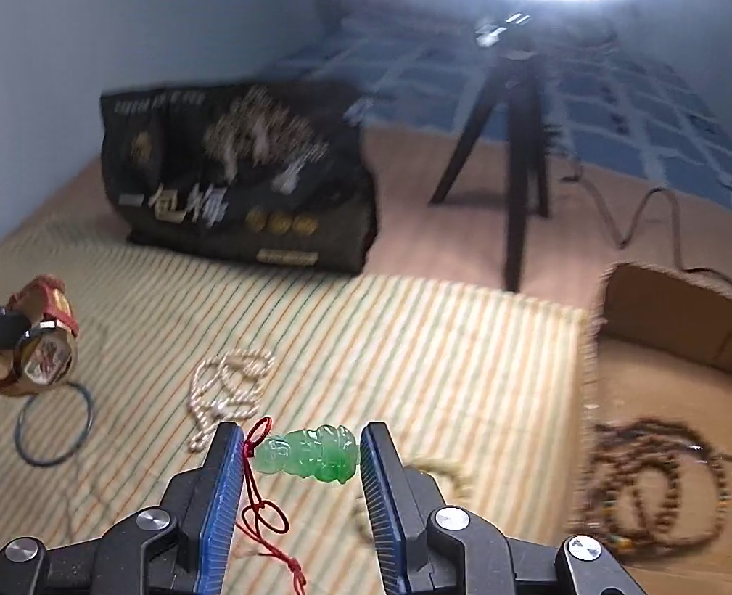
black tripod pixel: (515, 178)
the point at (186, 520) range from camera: 7.1 centimetres
